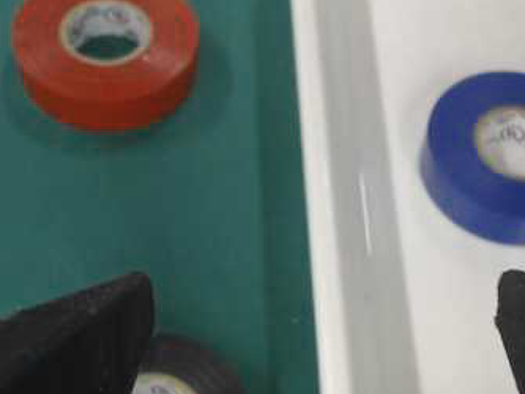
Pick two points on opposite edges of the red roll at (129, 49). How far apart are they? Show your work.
Physical span ≈ 6.9 cm
Endpoints: (14, 49), (197, 49)
Span in the image = 197 − 14 = 183 px
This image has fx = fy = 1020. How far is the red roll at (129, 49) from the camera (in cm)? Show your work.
Distance from the camera = focal length × physical span / span in the image = 1020 × 6.9 / 183 = 38.5 cm
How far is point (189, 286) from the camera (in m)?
0.367
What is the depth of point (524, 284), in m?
0.141
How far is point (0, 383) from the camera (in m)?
0.102
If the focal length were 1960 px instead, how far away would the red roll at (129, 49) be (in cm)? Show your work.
Distance from the camera = focal length × physical span / span in the image = 1960 × 6.9 / 183 = 73.9 cm
